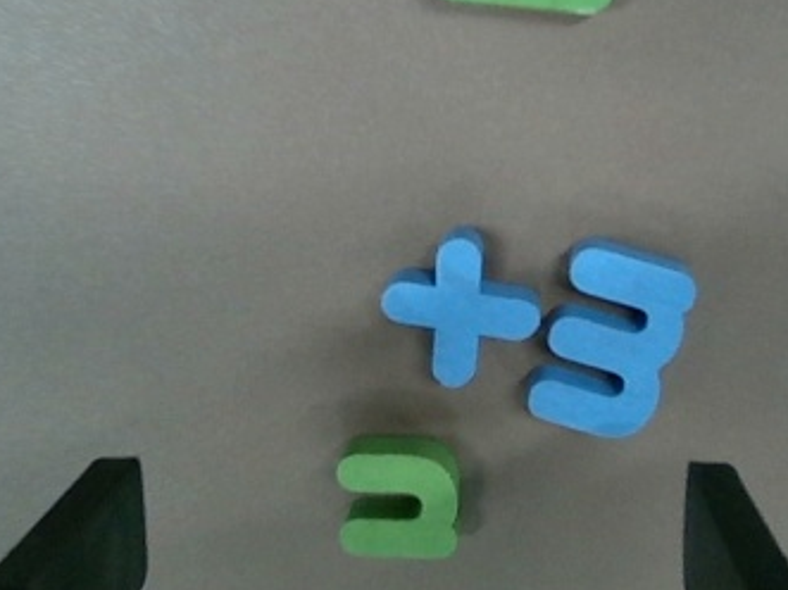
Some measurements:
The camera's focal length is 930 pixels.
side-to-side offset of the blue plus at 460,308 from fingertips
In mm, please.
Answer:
right: 8 mm
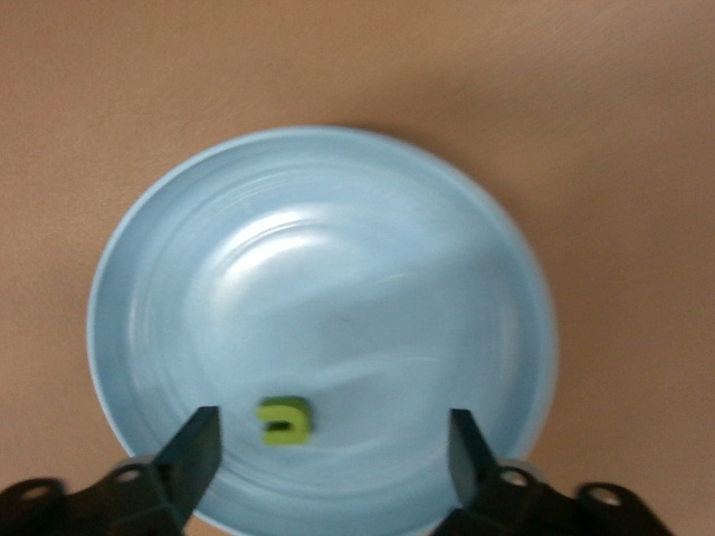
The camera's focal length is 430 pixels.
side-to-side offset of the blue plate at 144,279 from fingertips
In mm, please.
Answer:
left: 87 mm
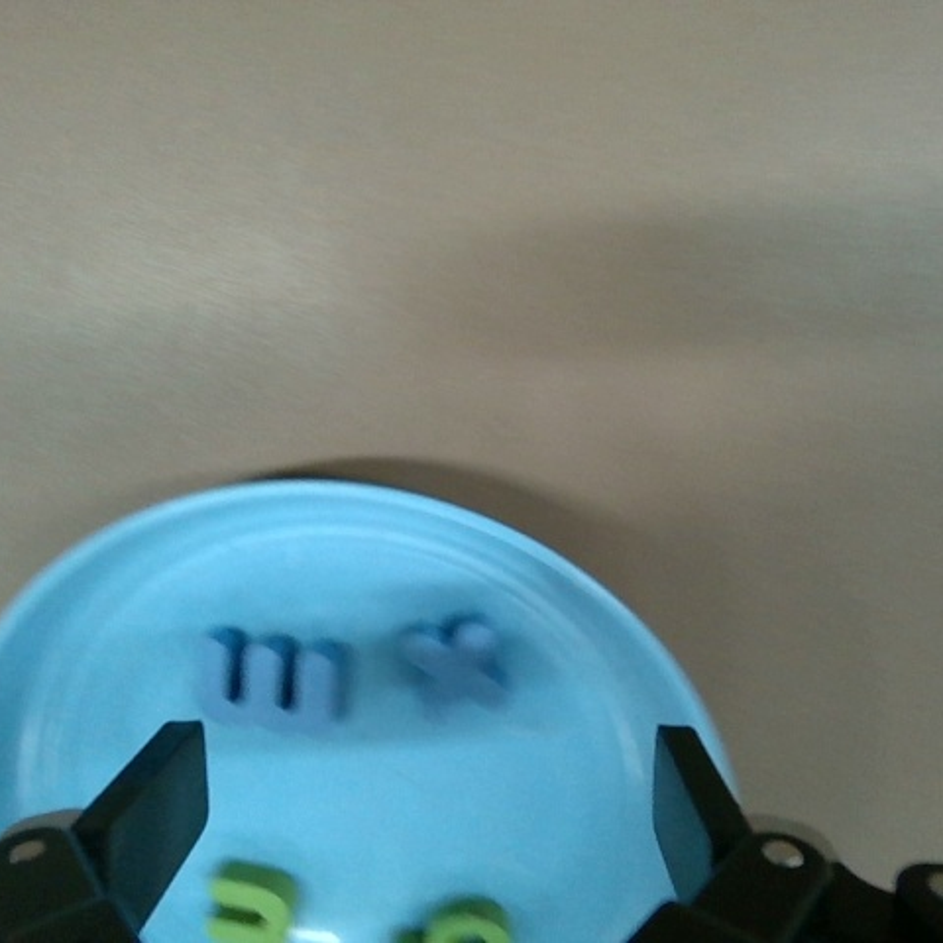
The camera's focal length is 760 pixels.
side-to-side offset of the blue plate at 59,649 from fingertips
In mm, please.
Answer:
left: 97 mm
